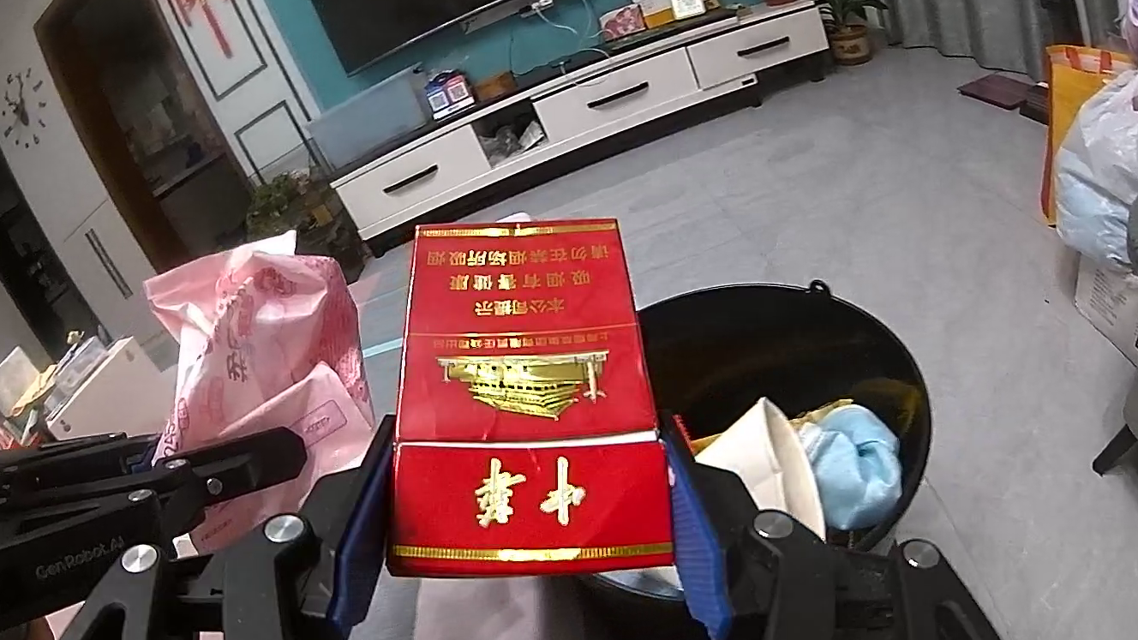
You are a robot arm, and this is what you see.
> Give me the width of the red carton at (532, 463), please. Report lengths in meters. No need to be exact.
Around 0.05 m.
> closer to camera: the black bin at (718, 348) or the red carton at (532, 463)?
The red carton.
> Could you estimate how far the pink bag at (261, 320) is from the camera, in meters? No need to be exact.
Around 0.17 m.
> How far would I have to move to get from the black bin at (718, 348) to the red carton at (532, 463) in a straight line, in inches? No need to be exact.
Around 11 in.
